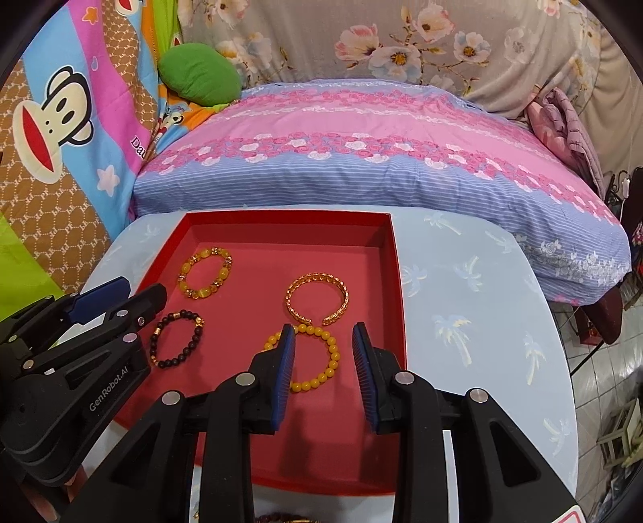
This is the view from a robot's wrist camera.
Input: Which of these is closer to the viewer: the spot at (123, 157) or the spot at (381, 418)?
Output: the spot at (381, 418)
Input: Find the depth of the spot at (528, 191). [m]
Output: 0.324 meters
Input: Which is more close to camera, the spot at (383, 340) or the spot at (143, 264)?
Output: the spot at (383, 340)
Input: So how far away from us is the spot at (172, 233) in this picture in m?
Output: 0.244 meters
